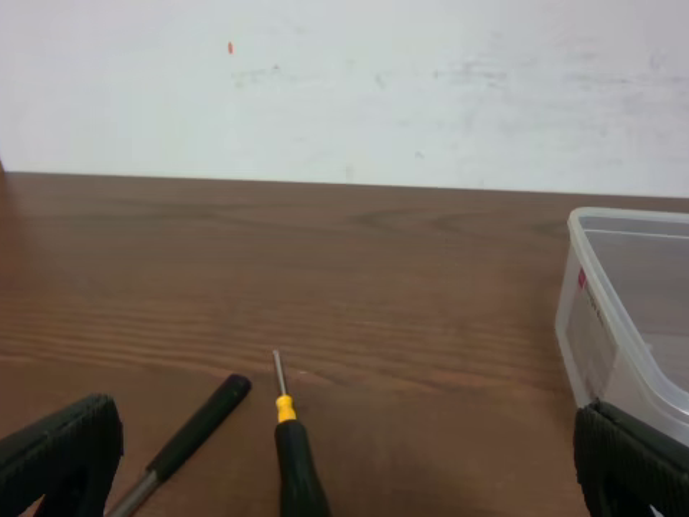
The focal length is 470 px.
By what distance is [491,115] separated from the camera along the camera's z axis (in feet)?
1.774

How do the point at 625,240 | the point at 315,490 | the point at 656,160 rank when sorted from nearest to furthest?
the point at 315,490 → the point at 625,240 → the point at 656,160

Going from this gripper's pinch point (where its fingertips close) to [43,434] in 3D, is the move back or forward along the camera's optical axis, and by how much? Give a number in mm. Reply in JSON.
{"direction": "back", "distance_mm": 21}

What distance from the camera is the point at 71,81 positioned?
0.574 metres

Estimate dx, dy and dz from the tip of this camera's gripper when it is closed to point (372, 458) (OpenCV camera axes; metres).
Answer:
(0.016, 0.084, 0.178)

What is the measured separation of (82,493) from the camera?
0.277 feet

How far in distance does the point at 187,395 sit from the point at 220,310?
9.1 cm

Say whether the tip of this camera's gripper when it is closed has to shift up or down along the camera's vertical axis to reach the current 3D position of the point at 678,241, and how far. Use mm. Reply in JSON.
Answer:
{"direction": "up", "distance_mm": 45}

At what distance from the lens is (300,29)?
1.682ft

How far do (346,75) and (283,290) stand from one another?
0.890 ft

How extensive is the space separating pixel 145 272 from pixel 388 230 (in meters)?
0.249

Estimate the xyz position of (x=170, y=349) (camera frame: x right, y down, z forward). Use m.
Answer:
(-0.132, 0.069, 0.352)

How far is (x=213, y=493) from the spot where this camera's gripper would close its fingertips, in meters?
0.200

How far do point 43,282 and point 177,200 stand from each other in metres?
0.188

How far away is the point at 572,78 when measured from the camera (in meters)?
0.510

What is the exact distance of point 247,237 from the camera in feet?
1.624

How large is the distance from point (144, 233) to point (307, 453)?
1.110ft

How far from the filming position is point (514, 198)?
577 mm

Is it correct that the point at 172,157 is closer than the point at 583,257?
No

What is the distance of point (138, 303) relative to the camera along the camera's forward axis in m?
0.401

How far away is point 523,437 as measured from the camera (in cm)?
28.6

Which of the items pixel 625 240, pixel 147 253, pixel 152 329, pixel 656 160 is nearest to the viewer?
pixel 625 240

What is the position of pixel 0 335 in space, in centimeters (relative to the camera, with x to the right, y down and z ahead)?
(-27.0, 6.0, 36.5)

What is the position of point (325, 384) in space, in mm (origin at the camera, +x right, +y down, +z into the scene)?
(-13, 87, 322)

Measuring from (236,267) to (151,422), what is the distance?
0.180 metres

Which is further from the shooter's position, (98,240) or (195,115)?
(195,115)

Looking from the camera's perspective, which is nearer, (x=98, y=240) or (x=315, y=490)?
(x=315, y=490)
